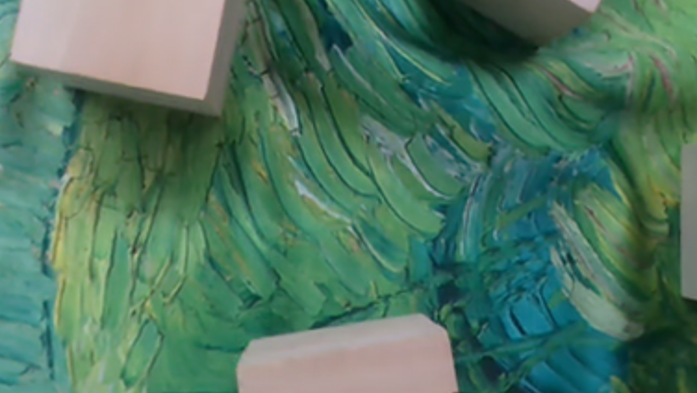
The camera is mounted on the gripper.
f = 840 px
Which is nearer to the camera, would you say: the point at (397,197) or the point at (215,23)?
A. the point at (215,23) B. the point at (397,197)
A
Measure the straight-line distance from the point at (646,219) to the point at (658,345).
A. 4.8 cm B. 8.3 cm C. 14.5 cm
A
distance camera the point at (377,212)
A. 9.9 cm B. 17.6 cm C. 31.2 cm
C
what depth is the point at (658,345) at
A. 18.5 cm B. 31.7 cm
B
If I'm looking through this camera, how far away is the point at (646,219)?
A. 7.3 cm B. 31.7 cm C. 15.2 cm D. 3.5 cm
B
